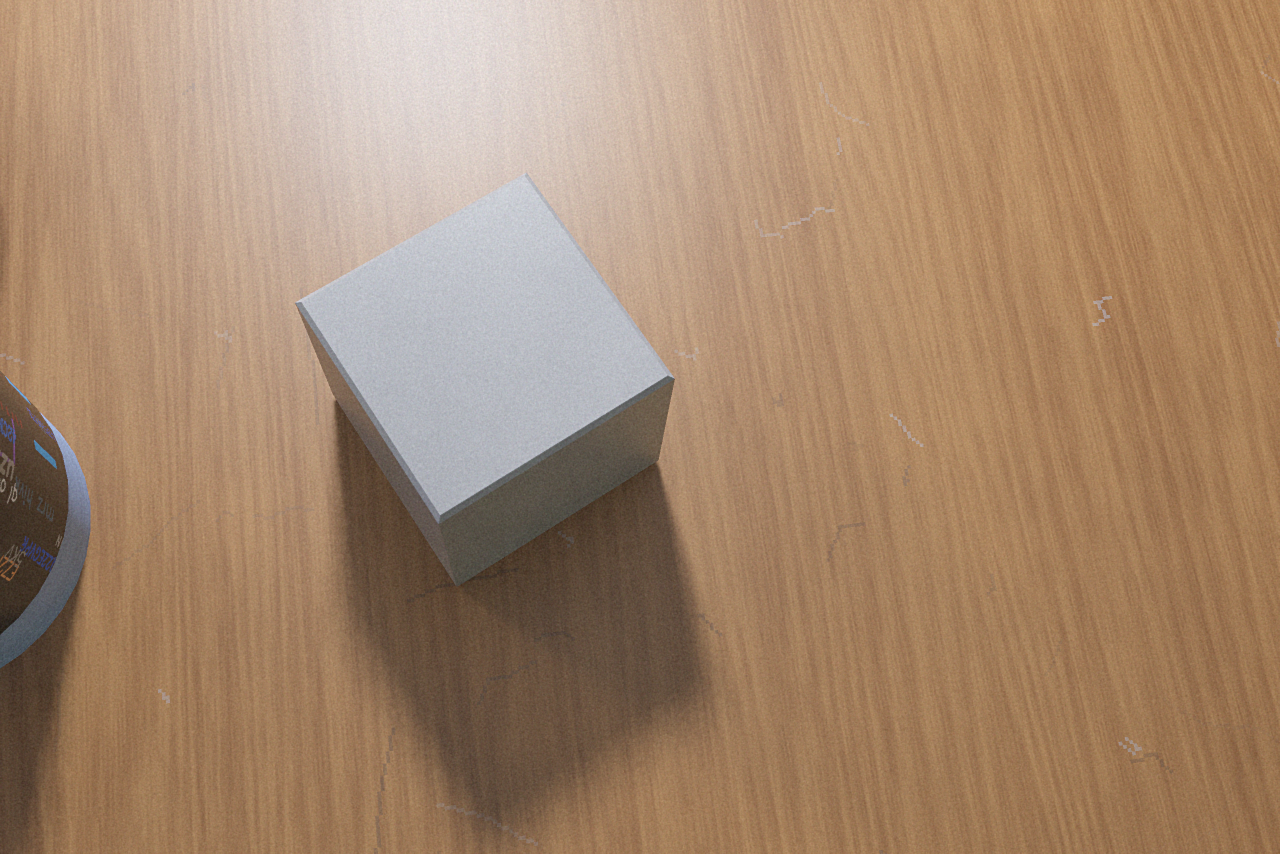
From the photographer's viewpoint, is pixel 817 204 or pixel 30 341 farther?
pixel 817 204

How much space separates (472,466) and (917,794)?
114 mm

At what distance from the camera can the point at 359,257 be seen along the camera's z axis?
0.33 meters

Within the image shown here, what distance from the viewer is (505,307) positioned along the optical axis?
0.27 m

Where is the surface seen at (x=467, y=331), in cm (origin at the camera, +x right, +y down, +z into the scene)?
(-3.2, -1.7, 27.2)

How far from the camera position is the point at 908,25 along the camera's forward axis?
358 mm

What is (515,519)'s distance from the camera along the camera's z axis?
0.948 feet

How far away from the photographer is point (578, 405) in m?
0.27

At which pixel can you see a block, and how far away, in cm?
(491, 375), 27.0 cm

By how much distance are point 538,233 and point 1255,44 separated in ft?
0.64

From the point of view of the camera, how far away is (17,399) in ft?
0.91

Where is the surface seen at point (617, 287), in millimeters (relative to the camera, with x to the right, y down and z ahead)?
(-5, -31, 332)

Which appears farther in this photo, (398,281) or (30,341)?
(30,341)

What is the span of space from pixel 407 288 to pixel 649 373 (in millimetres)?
47

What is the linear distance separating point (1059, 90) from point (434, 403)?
0.18m

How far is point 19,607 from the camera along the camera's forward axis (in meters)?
0.28

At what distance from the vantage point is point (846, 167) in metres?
0.34

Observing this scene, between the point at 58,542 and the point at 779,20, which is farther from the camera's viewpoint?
the point at 779,20
